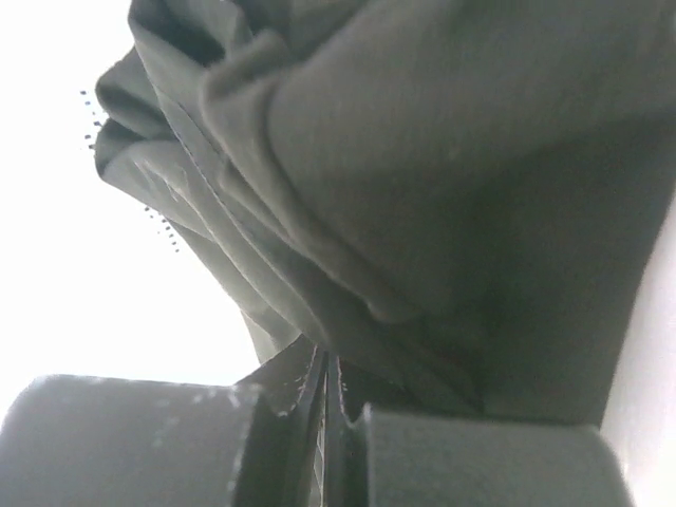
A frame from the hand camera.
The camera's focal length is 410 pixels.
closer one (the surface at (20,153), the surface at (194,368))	The surface at (20,153)
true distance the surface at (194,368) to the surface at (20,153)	476 mm
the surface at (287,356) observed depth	99 mm
